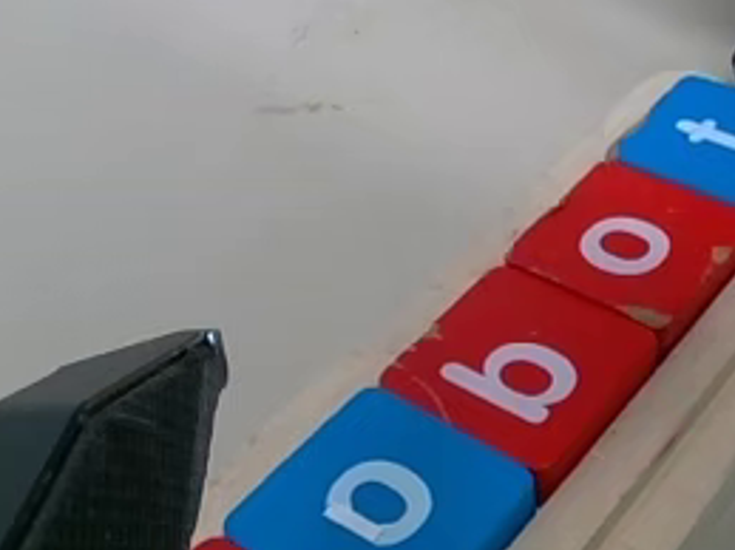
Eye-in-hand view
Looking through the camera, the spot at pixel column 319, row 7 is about 265 millimetres away.
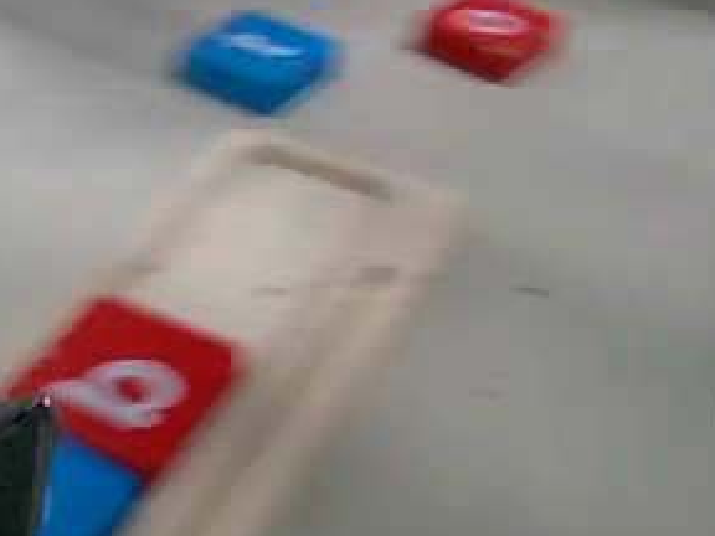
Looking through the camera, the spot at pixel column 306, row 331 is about 186 millimetres away.
